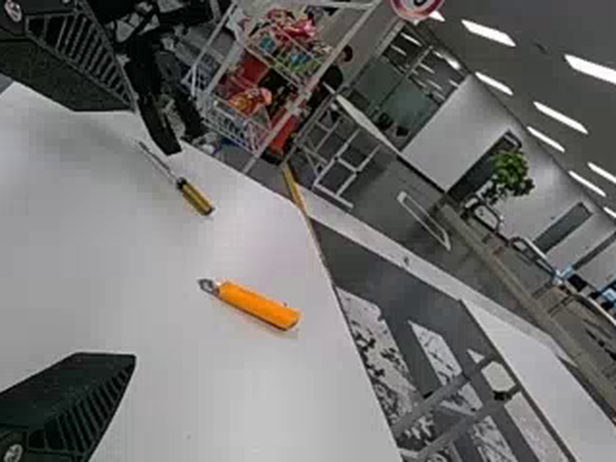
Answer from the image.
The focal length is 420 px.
Q1. At what distance from the camera does the spot at pixel (51, 239) appear, in cm? Leave out the unit.
A1. 42.9

Q2. The spot at pixel (572, 439) from the spot at pixel (545, 228), distance, in cm? Leave out the unit.
A2. 734.0

Q3. Along the viewing direction, how far away is the spot at pixel (341, 353), in cm? Leave out the unit.
A3. 63.6

Q4. Give me the range from the camera to the spot at pixel (545, 228). (in cm) Leave out the unit.
A4. 746.4

Q5. Could you figure out which of the spot at pixel (599, 397) and the spot at pixel (572, 439) is farther away?
A5. spot at pixel (599, 397)

